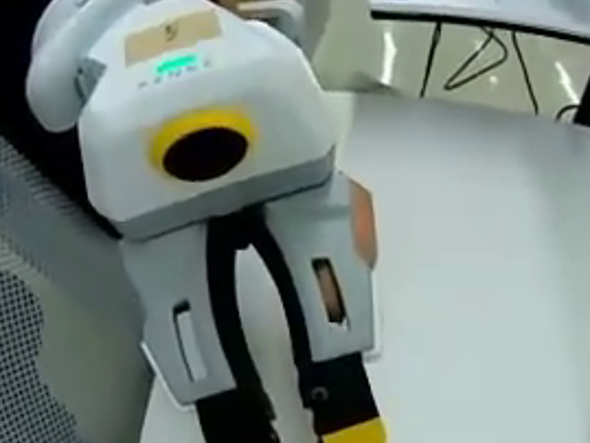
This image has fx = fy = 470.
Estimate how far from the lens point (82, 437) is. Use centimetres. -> 23.6
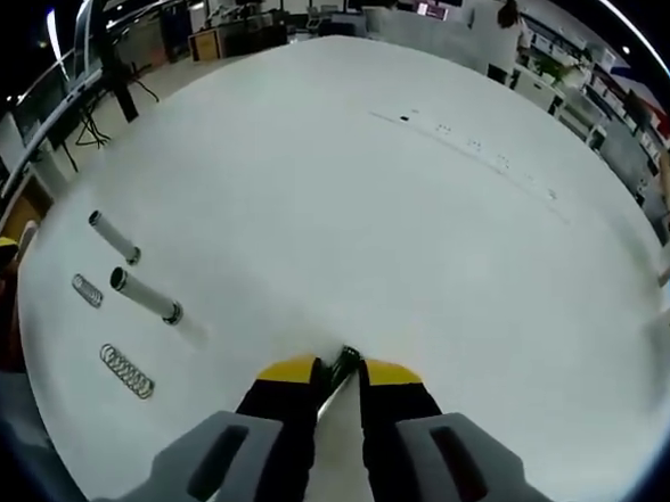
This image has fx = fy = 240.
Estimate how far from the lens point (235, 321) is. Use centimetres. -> 13.3
